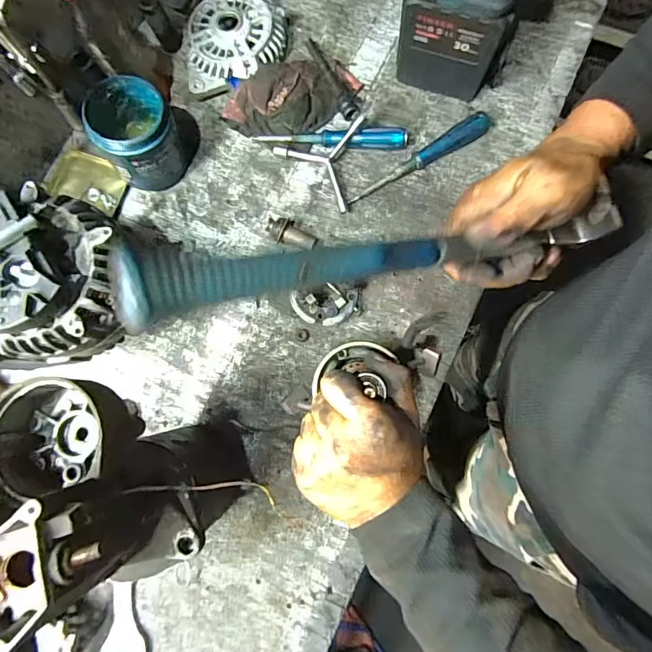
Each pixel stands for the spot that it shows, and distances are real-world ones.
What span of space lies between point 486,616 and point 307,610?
263 mm

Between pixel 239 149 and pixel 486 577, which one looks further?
pixel 239 149

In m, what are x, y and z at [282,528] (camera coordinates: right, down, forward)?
(-0.049, 0.225, 0.489)

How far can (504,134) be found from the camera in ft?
1.759

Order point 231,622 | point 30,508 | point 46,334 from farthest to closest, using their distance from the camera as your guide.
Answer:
point 231,622, point 46,334, point 30,508

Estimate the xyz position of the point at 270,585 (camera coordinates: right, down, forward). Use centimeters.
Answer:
(-6.1, 28.2, 48.0)

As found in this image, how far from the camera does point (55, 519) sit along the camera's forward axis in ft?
0.782

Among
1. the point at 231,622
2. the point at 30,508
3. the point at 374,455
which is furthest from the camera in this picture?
the point at 231,622

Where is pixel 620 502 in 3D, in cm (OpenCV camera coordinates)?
(17.7, 10.6, 26.2)

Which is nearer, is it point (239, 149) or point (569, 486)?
point (569, 486)

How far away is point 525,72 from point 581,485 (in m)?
0.519

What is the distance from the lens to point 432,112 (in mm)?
544

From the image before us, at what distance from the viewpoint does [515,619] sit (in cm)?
28.1

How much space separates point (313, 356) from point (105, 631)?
37.9 centimetres

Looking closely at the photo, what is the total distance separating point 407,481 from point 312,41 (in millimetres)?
566

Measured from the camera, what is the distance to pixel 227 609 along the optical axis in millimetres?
482

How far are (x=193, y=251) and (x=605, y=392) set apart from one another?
0.454 meters

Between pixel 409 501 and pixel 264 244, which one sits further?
pixel 264 244

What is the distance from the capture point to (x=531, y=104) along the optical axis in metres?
0.540

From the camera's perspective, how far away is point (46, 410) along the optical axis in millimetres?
334

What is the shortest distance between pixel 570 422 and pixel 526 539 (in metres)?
0.272

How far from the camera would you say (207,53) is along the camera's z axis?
53.9 centimetres

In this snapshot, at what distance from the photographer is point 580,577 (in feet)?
1.363
